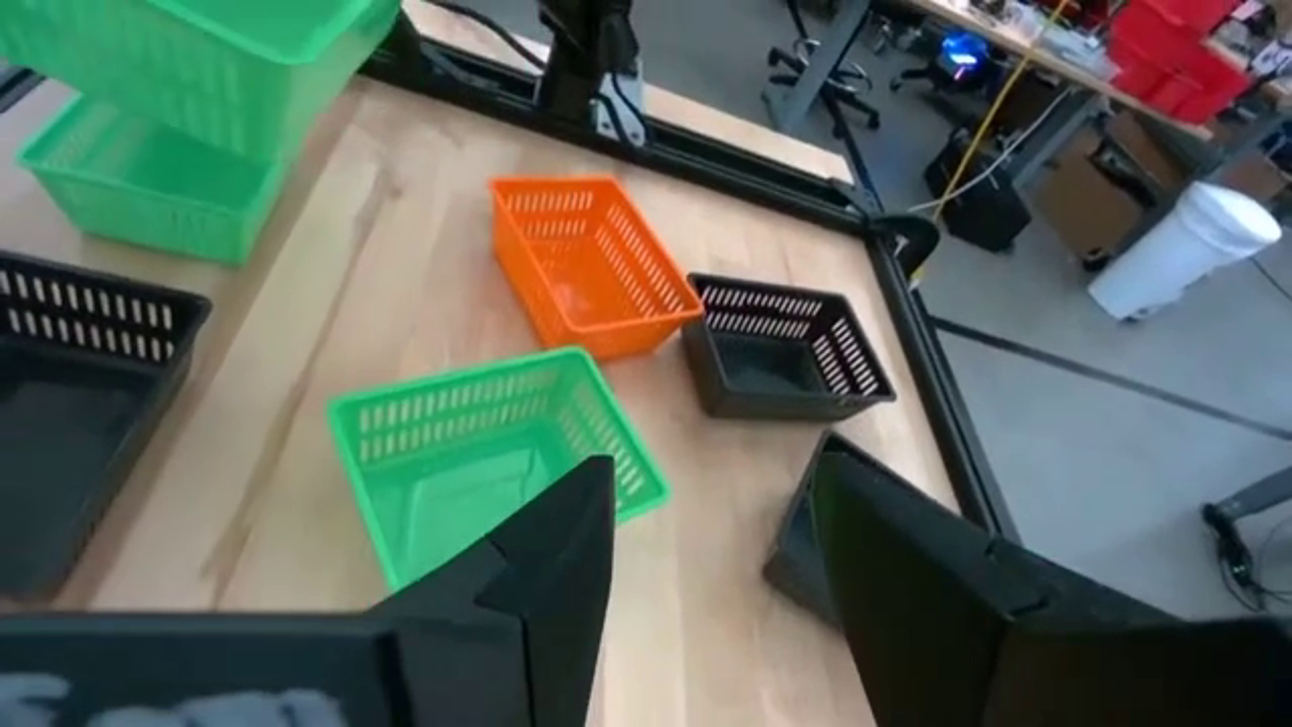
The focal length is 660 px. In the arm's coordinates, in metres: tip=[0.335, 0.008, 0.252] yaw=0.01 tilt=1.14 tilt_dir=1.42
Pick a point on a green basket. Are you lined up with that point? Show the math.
Green basket: at (459, 441)
Spot straight below the gripper: below the image
Offset right in the image ≈ -0.041 m
Offset up in the image ≈ 0.173 m
Image right, in the arm's axes = (cos(yaw), sin(yaw)) = (cos(0.01), sin(0.01)) = (1.000, 0.010)
Image up, in the arm's axes = (-sin(yaw), cos(yaw)) = (-0.010, 1.000)
Move = offset right * image right + offset up * image up = -0.041 * (1.000, 0.010) + 0.173 * (-0.010, 1.000) = (-0.043, 0.173) m
Goal = tip + move = (0.335, 0.008) + (-0.043, 0.173) = (0.292, 0.181) m
Distance to move = sqrt((-0.043)^2 + 0.173^2) = 0.178 m
Lined up (within 0.02 m)? 0.178 >= 0.02, so no
